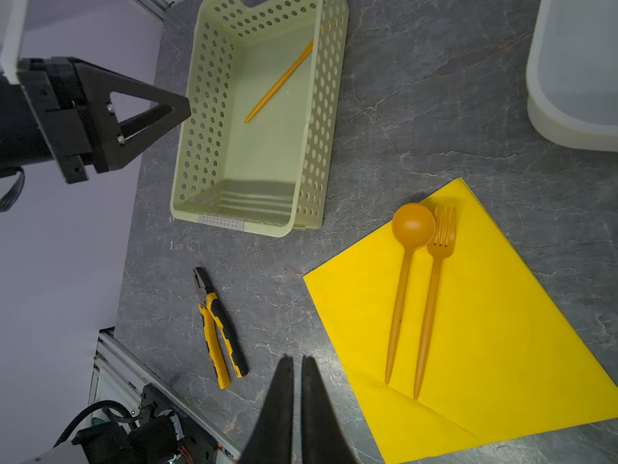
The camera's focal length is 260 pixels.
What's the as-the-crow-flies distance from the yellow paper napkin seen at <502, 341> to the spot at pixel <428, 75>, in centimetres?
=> 25.3cm.
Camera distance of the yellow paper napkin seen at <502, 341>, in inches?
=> 9.4in.
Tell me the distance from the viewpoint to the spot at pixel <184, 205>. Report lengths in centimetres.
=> 36.6cm.
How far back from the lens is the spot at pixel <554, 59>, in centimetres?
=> 22.8cm.
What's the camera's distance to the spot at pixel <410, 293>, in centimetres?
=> 27.7cm.
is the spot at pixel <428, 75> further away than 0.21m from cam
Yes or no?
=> Yes.
